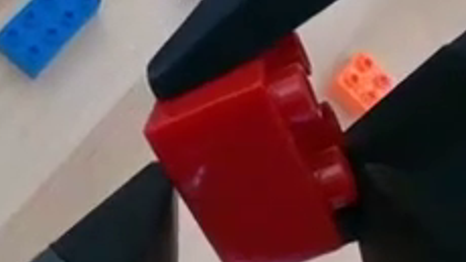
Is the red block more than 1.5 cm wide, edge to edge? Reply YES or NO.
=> YES
